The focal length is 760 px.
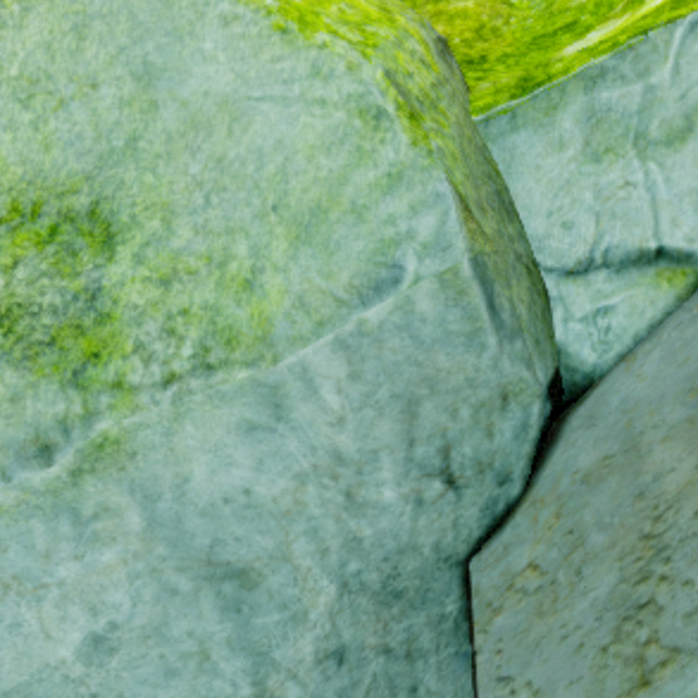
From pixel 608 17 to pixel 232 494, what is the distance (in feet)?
5.36

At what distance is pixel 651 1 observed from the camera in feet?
6.34

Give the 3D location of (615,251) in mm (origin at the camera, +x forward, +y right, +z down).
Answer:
(1678, 552, -220)

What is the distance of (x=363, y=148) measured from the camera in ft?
4.33

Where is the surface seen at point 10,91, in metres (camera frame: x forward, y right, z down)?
(1.36, -0.66, -0.50)

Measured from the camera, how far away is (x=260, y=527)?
1374 mm

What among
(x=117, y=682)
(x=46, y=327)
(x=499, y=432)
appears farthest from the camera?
(x=499, y=432)

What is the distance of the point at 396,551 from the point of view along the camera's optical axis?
1.52 m

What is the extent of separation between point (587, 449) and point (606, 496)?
158 mm

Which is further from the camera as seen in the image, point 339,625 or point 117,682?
point 339,625

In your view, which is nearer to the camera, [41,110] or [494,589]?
[41,110]

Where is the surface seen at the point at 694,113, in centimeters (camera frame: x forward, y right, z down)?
(156, 68, -48)

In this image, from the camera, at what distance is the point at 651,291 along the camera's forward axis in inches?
66.5

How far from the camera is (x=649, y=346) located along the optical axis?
1.61 m

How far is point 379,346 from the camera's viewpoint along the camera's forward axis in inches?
52.2

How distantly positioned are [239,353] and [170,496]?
26cm

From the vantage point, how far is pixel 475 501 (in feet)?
5.16

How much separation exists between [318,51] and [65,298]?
65 cm

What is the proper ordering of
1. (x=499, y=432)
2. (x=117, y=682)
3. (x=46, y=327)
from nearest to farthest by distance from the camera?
(x=46, y=327)
(x=117, y=682)
(x=499, y=432)

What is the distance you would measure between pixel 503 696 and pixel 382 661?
365 millimetres

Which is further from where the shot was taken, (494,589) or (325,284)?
(494,589)

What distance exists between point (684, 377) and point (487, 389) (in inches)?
13.2

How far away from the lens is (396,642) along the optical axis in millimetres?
1631
